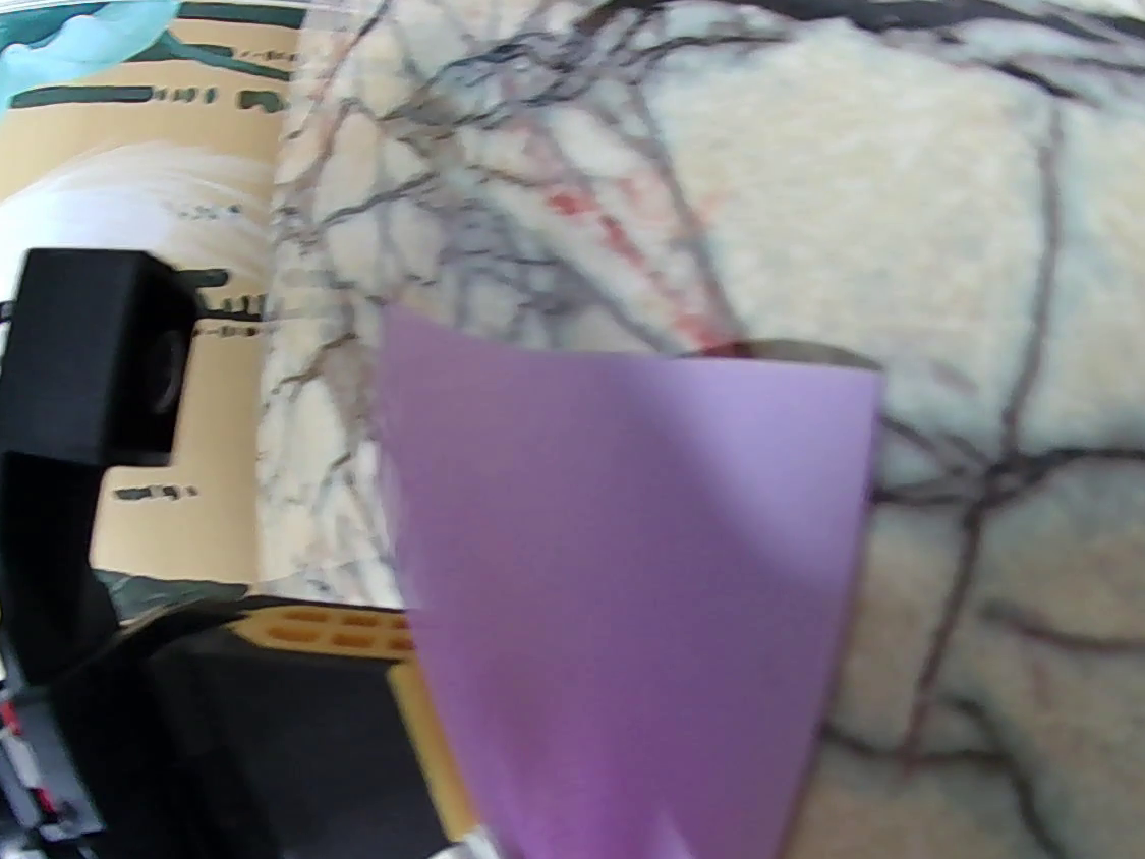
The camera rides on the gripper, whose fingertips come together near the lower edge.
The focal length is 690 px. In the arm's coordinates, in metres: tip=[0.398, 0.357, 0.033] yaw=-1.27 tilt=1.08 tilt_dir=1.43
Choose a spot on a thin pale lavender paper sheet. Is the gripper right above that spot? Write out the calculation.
Thin pale lavender paper sheet: at (628, 538)
Going straight down, the gripper lands at: (687, 796)
Offset right in the image ~ -0.018 m
Offset up in the image ~ 0.041 m
Image right, in the arm's axes = (cos(yaw), sin(yaw)) = (cos(-1.27), sin(-1.27)) = (0.296, -0.955)
Image up, in the arm's axes = (-sin(yaw), cos(yaw)) = (0.955, 0.296)
Move = offset right * image right + offset up * image up = -0.018 * (0.296, -0.955) + 0.041 * (0.955, 0.296) = (0.034, 0.029) m
Target = tip + move = (0.398, 0.357) + (0.034, 0.029) = (0.432, 0.386) m
Distance to move = sqrt(0.034**2 + 0.029**2) = 0.045 m
Lined up (within 0.02 m)? 0.045 >= 0.02, so no
